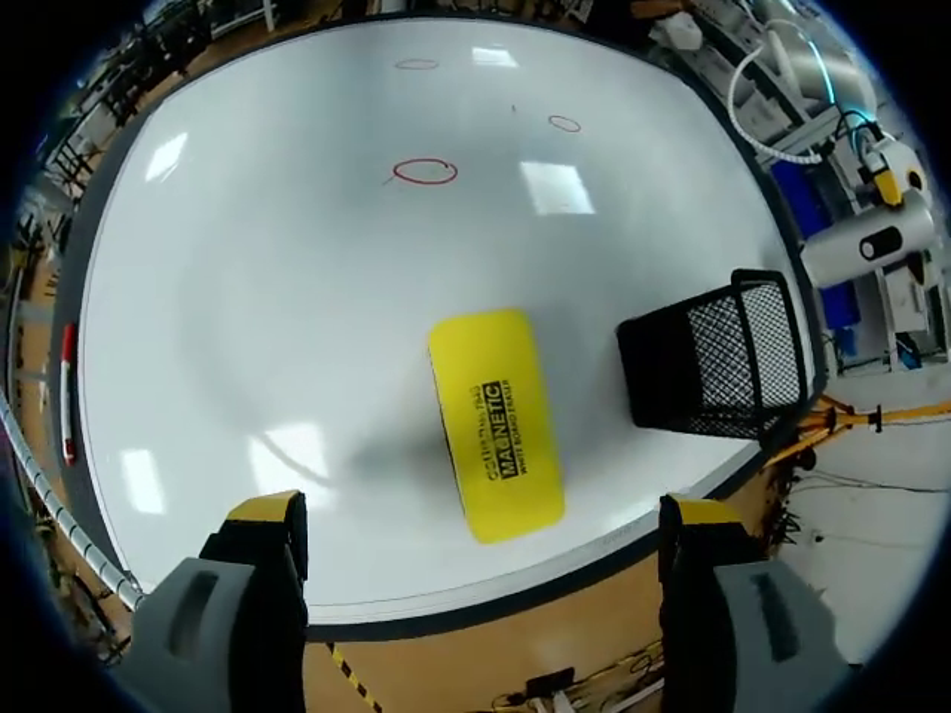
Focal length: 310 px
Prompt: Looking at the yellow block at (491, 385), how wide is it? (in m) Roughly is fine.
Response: about 0.05 meters

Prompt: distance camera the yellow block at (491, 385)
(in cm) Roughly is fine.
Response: about 14 centimeters

